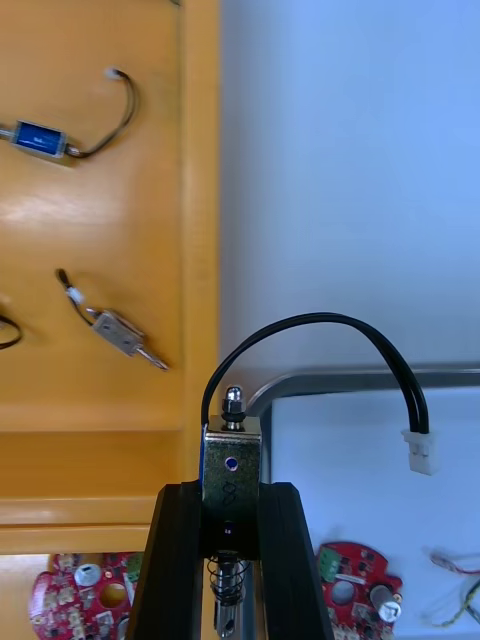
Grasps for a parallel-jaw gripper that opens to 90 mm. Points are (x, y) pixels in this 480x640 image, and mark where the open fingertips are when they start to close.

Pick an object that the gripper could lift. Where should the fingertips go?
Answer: [[100, 363], [136, 292]]

